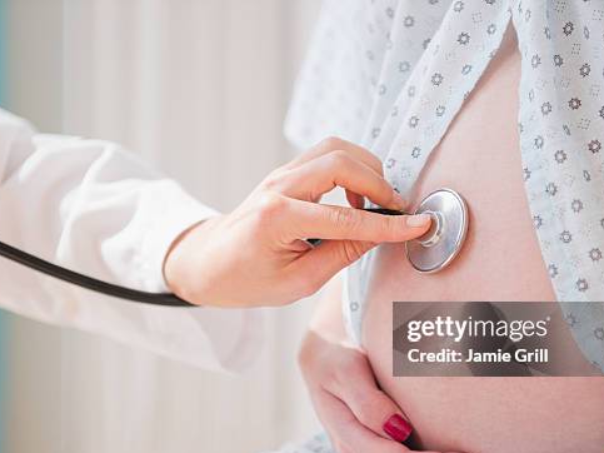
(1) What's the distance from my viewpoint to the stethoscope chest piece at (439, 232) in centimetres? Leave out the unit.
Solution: 56.9
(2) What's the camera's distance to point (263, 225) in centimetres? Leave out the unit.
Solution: 56.8
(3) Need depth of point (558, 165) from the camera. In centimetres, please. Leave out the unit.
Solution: 53.6
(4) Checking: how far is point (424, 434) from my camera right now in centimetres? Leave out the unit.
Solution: 59.4
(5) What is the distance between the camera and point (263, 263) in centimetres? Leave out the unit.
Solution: 59.7
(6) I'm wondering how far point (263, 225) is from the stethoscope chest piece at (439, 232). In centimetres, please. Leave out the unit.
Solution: 9.1
